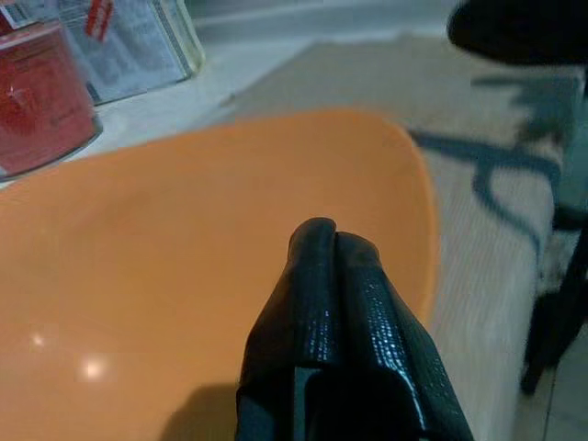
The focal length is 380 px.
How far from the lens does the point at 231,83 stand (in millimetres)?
350

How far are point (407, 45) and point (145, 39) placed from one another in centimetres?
25.1

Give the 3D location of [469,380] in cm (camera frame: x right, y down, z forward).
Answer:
(4.6, 4.4, 9.8)

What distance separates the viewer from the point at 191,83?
383 millimetres

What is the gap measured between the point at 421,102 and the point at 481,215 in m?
0.109

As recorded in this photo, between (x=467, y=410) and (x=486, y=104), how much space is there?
174mm

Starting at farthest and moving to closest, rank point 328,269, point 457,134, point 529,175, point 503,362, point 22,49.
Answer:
1. point 22,49
2. point 457,134
3. point 529,175
4. point 503,362
5. point 328,269

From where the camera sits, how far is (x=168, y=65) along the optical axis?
0.382 meters

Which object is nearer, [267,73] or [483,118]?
[483,118]

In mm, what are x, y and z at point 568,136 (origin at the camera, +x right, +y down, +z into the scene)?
(128, -38, 174)

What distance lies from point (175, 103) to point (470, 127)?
10.35 inches

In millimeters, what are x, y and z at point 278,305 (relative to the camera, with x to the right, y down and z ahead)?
(-4, 16, 67)

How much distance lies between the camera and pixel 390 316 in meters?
0.063

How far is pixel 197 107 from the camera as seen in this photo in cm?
32.0

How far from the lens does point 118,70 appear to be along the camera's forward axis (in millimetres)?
377

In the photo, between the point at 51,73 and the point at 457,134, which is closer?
the point at 457,134

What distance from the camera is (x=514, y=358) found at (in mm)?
104

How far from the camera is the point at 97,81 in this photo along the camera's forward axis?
382 mm

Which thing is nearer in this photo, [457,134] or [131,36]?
[457,134]

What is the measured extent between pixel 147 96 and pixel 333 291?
383mm

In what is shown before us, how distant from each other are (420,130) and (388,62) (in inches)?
4.81

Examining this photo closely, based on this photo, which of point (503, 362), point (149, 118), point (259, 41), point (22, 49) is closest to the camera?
point (503, 362)

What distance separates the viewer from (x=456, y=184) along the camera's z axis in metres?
0.158
